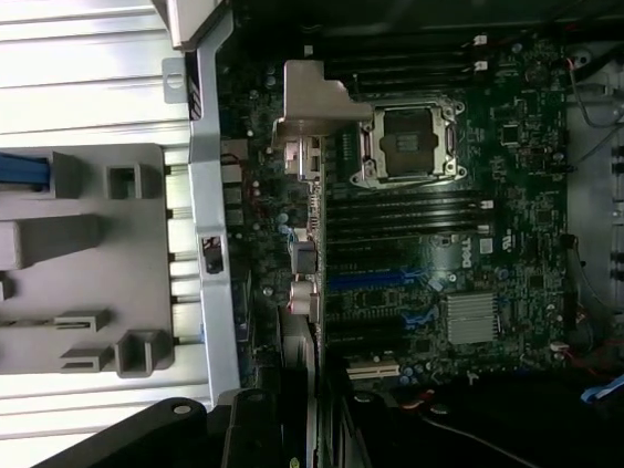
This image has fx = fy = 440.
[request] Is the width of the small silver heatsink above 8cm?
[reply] Nope.
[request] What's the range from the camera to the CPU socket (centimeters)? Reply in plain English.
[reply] The depth of the CPU socket is 37.3cm.
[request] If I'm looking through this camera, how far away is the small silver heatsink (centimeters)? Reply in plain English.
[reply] The small silver heatsink sits 38.7cm from the camera.
